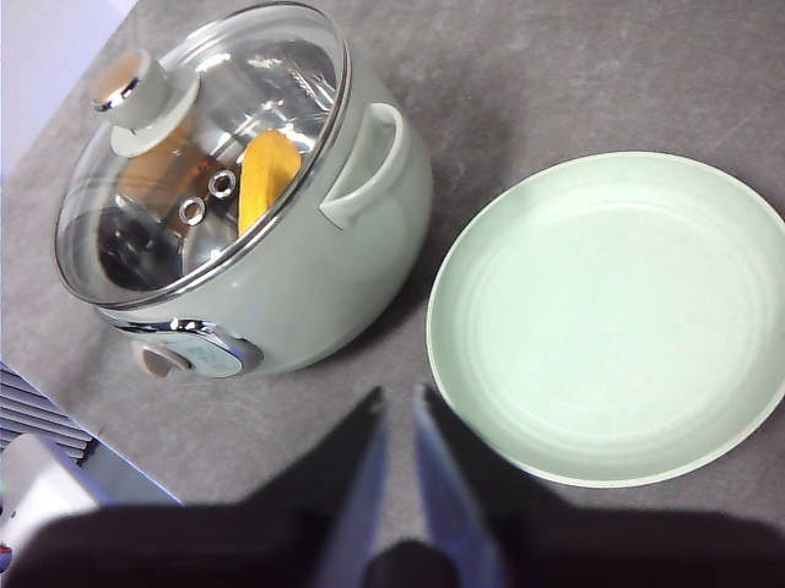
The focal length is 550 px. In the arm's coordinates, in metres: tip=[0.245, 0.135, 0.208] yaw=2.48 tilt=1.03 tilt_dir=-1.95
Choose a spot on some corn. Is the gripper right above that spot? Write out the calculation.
Corn: pixel (266, 170)
Going straight down, the gripper lands at: (555, 541)
Error right in the image: about -0.150 m
Error up in the image: about 0.235 m
Image right, in the arm's axes = (cos(yaw), sin(yaw)) = (cos(2.48), sin(2.48)) = (-0.789, 0.614)
Image up, in the arm's axes = (-sin(yaw), cos(yaw)) = (-0.614, -0.789)
Move = error right * image right + error up * image up = -0.150 * (-0.789, 0.614) + 0.235 * (-0.614, -0.789) = (-0.026, -0.278) m
New position = tip + move = (0.245, 0.135) + (-0.026, -0.278) = (0.219, -0.143) m
Distance to move = sqrt((-0.026)^2 + (-0.278)^2) = 0.279 m
Lined up (within 0.02 m)? 0.279 >= 0.02, so no
